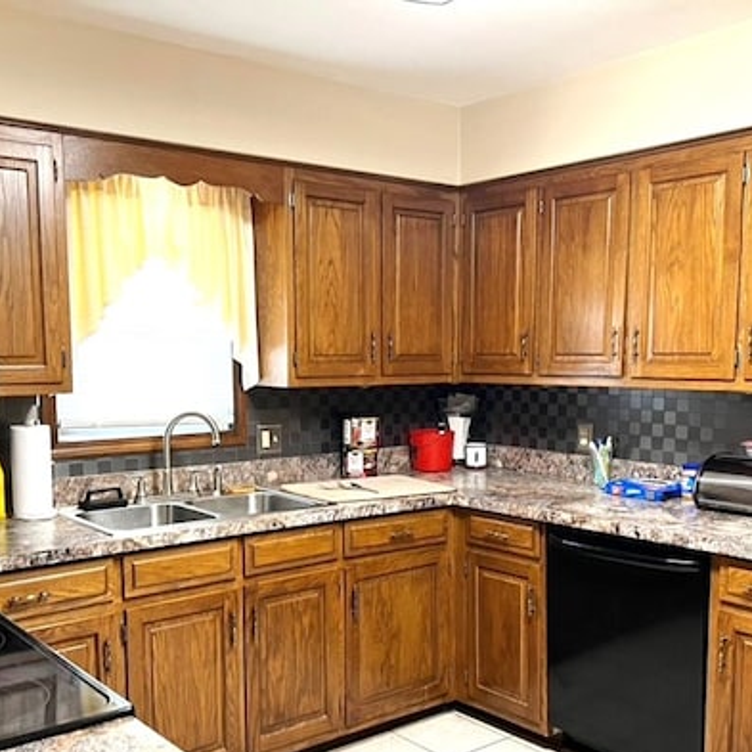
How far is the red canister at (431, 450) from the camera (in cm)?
392.4
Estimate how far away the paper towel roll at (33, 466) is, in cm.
278.3
